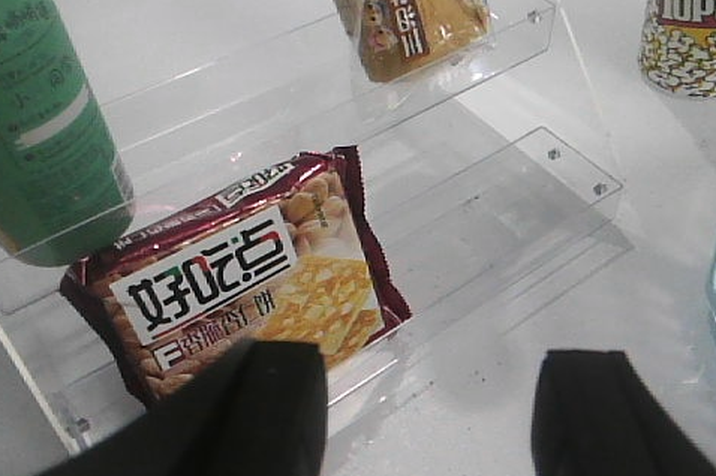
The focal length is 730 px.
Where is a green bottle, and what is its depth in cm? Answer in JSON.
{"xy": [39, 169], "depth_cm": 30.6}
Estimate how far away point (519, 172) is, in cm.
53.8
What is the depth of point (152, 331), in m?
0.33
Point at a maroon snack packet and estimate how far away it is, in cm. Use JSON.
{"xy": [276, 258], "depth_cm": 35.4}
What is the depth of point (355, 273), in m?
0.39
